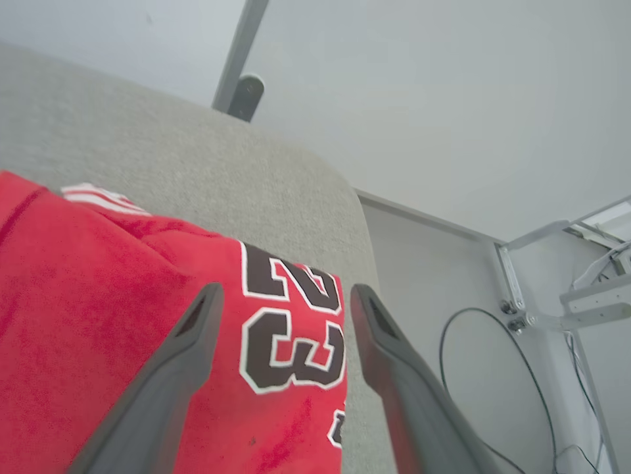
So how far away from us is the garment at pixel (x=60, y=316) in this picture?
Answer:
The depth is 13.3 centimeters.
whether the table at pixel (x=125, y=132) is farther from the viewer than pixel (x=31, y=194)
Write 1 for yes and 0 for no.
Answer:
1
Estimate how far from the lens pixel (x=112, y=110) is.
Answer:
Pixel (x=112, y=110) sits about 25.7 centimeters away.
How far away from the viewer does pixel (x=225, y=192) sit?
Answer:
Depth: 28.1 centimeters.
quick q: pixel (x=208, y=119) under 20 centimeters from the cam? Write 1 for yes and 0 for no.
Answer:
0
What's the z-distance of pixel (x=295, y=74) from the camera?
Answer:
57.0 centimeters or so.
